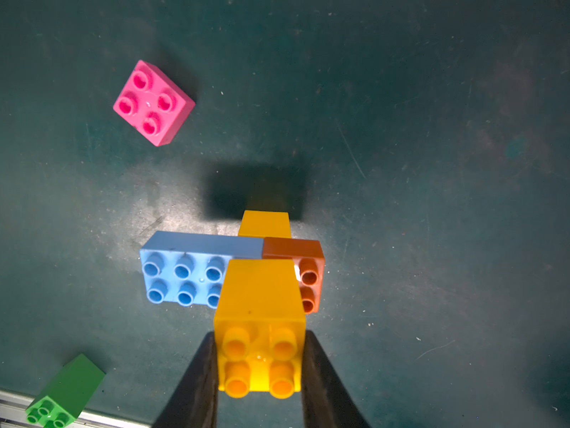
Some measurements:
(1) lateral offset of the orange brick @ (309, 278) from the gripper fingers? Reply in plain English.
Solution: 1.1 inches to the right to line up with the orange brick @ (309, 278).
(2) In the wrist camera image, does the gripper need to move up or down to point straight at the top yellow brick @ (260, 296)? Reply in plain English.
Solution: Shift up, then it points at the top yellow brick @ (260, 296).
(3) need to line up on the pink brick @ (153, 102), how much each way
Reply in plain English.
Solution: About 2.3 inches to the left and 3.1 inches up.
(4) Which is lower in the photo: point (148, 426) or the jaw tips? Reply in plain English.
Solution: In the photo, point (148, 426) appears lower than the jaw tips.
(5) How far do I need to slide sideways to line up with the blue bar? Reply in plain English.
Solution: About 1.5 inches to the left, I think.
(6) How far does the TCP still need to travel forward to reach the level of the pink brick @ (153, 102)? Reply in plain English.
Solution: It's 3.5 inches.
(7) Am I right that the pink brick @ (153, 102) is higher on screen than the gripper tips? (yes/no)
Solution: Yes.
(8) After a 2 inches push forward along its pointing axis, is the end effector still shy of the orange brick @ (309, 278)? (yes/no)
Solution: no
